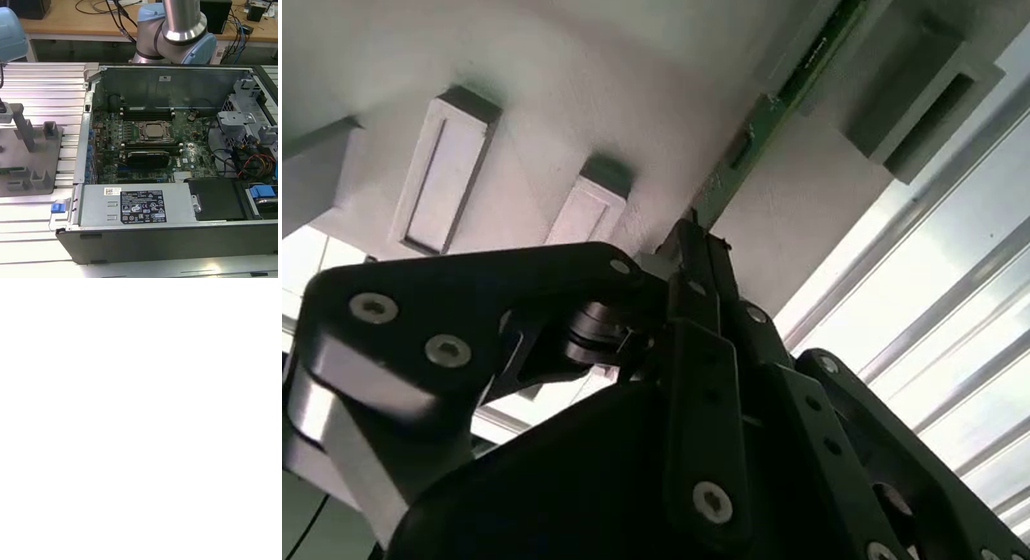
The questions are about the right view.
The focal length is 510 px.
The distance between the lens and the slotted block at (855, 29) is 12.4 cm.
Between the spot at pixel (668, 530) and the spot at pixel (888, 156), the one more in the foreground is the spot at pixel (668, 530).
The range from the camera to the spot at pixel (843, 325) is 20.6 cm.
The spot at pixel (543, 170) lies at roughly 17.0 cm from the camera.
